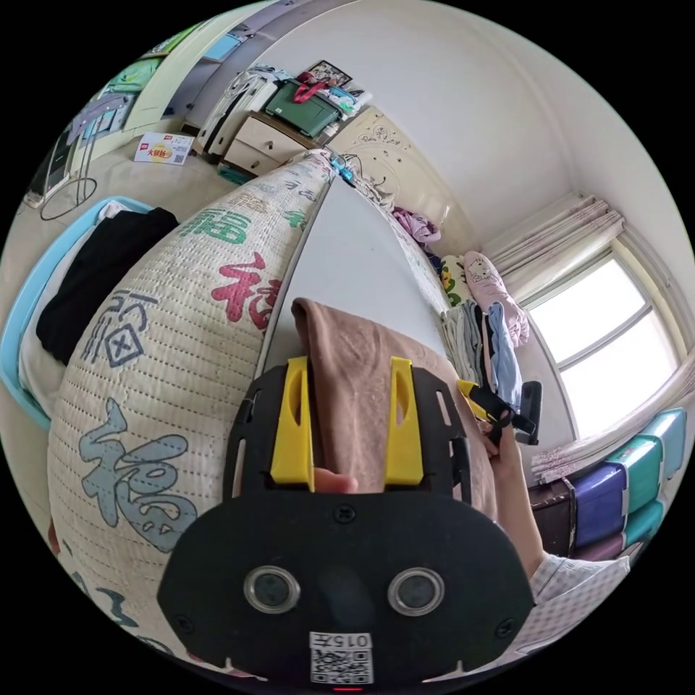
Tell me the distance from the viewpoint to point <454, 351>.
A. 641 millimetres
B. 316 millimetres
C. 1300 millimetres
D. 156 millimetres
A
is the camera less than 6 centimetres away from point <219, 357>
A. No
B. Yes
A
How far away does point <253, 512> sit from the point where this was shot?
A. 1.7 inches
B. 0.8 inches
A
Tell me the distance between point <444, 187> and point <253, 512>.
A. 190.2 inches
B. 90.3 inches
B
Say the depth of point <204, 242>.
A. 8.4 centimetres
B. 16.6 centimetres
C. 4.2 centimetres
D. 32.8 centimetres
B
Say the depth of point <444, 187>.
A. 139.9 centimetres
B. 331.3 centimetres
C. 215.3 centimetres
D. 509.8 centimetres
A
